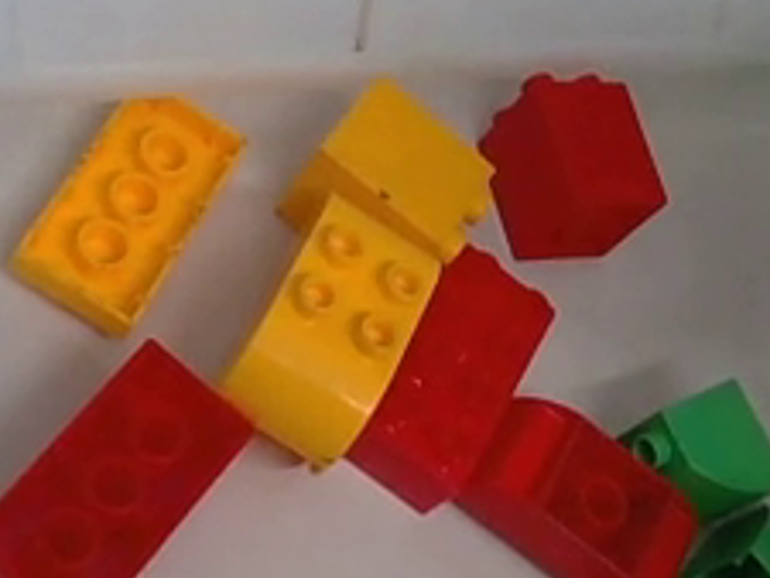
Does a leftward nudge carry the red lego at pixel (83, 518) toward the centre or away from the centre of the image? away from the centre
Rotating the picture 90 degrees counterclockwise, which would sit farther right, the yellow brick at pixel (319, 357) or the red lego at pixel (83, 518)? the red lego
Rotate this image 180 degrees: would the red lego at pixel (83, 518) then appear lower than the yellow brick at pixel (319, 357)? no
From the middle of the image, which direction, left or right, should a sideways sweep go so that it meets the red lego at pixel (83, 518) on its way to the border? left
